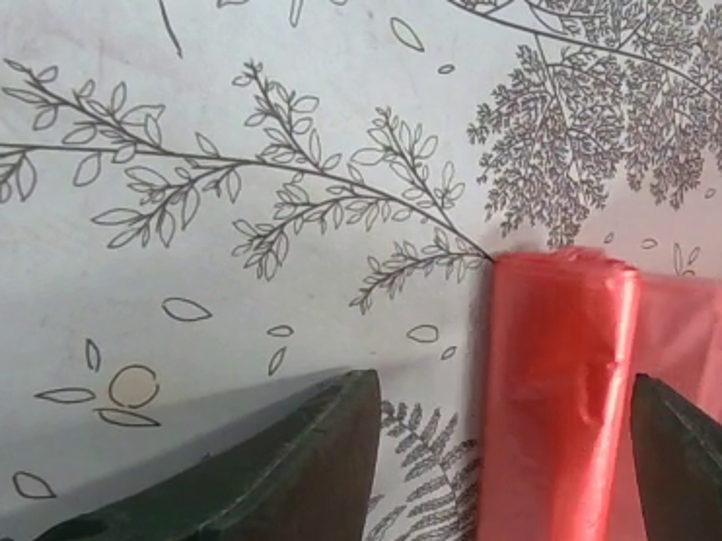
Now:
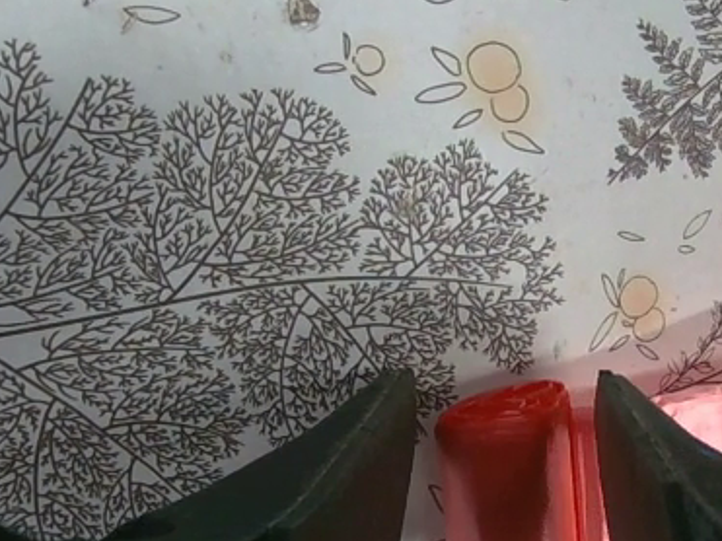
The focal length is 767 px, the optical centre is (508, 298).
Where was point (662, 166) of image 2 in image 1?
out of view
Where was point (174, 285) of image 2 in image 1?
[621, 40]
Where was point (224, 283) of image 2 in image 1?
[639, 50]
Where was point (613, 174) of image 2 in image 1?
out of view
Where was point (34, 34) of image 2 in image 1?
out of view
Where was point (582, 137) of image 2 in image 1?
out of view
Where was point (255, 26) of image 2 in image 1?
out of view
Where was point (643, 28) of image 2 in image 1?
out of view
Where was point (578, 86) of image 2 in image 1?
out of view
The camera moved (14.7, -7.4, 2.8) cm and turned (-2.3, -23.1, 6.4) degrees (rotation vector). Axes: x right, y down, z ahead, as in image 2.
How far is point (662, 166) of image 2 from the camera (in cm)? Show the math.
In image 1: out of view, so can't triangulate
Depth by eye ≈ 16.8 cm
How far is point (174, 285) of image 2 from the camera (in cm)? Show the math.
In image 1: (621, 40)
Lens distortion: small
Without the rotation = (621, 40) rotated by (2.3, 23.1, -6.4) degrees = (943, -70)
Parallax in x = 943 − 174 = 769 px
Pixels from centre = 943 − 508 = 435 px
Depth = (focal length × move right − pixels from centre × move ahead) / parallax = (767 × 14.7 − 435 × 2.8) / 769 = (11274.9 − 1218) / 769 = 10056.9 / 769 = 13.1 cm
